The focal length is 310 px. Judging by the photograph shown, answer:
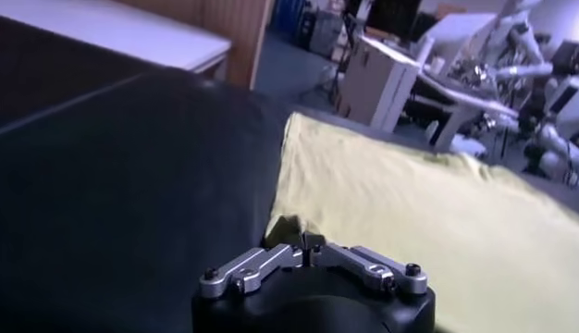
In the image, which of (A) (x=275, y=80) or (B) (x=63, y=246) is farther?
(A) (x=275, y=80)

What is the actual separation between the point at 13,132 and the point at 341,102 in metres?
1.696

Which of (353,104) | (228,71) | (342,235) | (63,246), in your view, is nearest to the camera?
(63,246)

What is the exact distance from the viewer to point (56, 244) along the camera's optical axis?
249 millimetres

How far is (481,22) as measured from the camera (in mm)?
2222

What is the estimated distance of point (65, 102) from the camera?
0.440m

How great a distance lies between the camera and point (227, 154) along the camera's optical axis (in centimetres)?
44.2

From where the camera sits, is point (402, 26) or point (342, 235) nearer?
point (342, 235)

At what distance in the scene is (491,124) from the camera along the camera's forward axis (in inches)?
84.45

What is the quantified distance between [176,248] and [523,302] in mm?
383

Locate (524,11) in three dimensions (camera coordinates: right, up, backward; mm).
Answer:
(1951, 1282, -2486)

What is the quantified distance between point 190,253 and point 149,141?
20.4cm

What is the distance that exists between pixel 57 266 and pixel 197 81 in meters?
0.496

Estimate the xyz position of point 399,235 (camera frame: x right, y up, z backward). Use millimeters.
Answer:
(138, -87, -382)

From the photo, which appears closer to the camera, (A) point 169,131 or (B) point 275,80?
(A) point 169,131

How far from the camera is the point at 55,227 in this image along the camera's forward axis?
26.3 centimetres

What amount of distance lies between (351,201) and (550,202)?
488 mm

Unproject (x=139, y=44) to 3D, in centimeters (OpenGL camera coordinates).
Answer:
(-39.6, 32.0, -79.7)

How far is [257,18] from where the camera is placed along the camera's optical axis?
3.578ft

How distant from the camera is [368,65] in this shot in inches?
59.52

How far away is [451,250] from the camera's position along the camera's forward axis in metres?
0.386

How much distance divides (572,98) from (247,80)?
1867 millimetres

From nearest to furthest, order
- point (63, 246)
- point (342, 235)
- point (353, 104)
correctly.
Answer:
point (63, 246) < point (342, 235) < point (353, 104)
